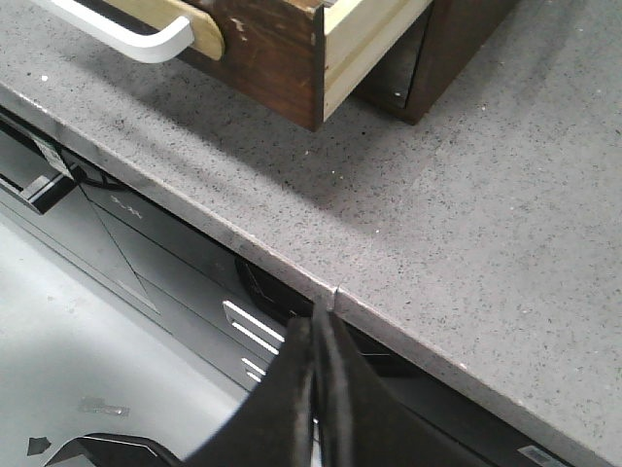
- Checking: how far is the point at (394,262) from my camera right now?
[A] 349 millimeters [B] 186 millimeters [C] 654 millimeters
- A
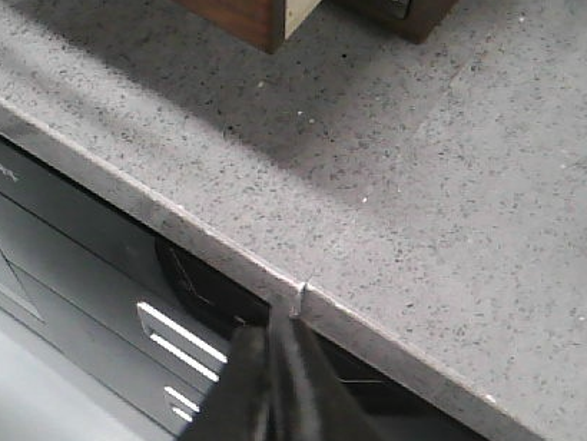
- Checking: how far is the point at (491,105) from my camera right now?
[A] 2387 millimeters [B] 1317 millimeters [C] 401 millimeters [D] 726 millimeters
- C
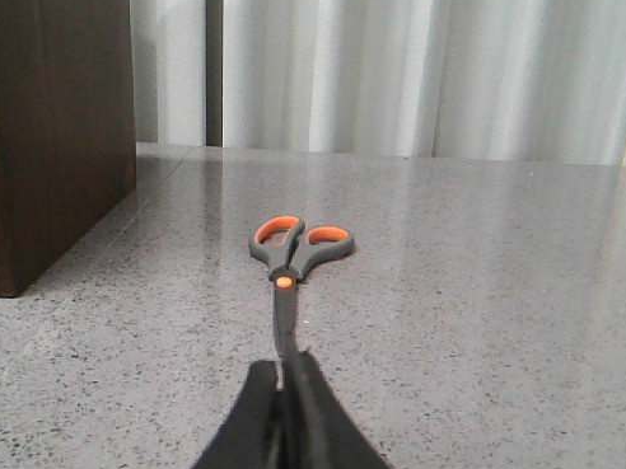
- Checking: how far is the point at (176,240) from my camera right now?
[A] 478 millimeters [B] 4975 millimeters [C] 2279 millimeters [D] 1044 millimeters
- A
